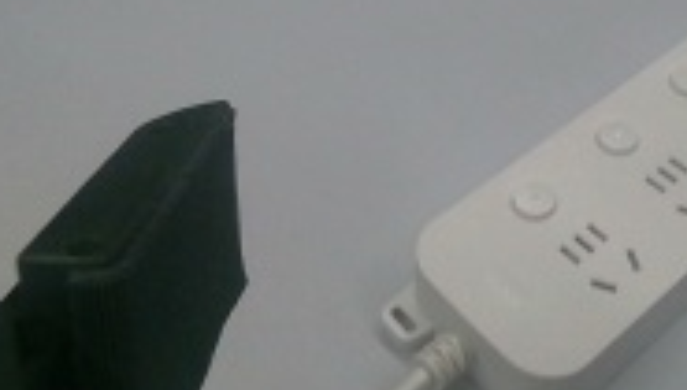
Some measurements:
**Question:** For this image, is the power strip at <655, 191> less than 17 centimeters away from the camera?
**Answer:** no

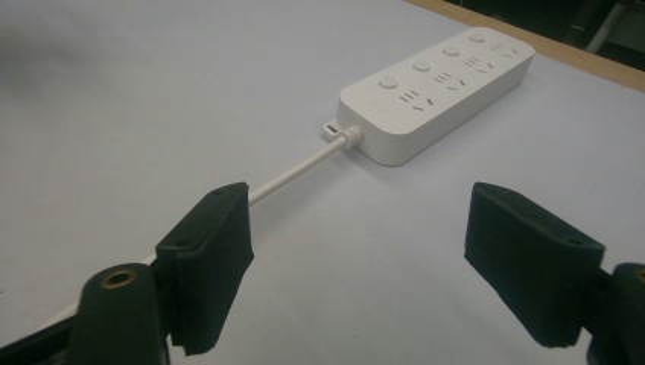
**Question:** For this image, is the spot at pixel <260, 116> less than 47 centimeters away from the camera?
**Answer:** yes

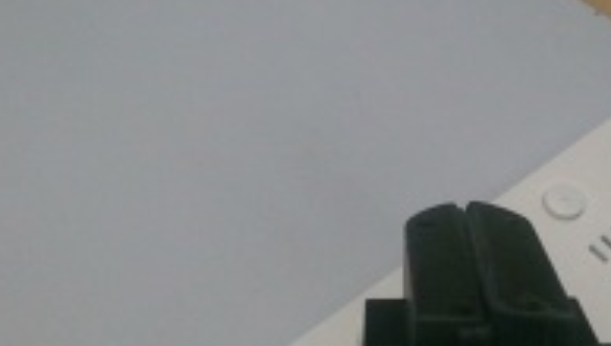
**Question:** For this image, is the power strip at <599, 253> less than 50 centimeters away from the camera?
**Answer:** yes

